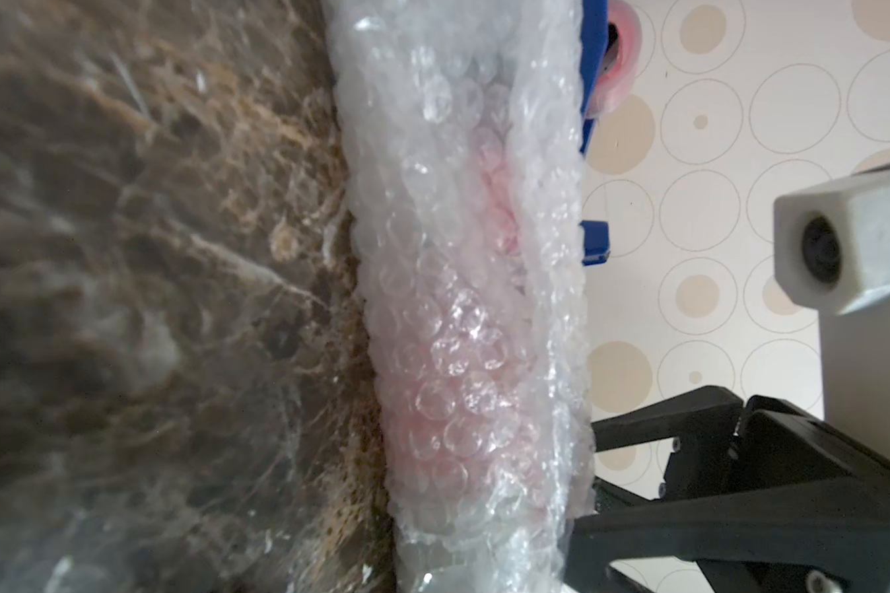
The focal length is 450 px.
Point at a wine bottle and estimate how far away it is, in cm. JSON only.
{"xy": [446, 414], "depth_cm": 10.9}
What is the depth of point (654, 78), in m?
0.632
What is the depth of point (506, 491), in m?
0.112
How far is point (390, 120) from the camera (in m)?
0.101
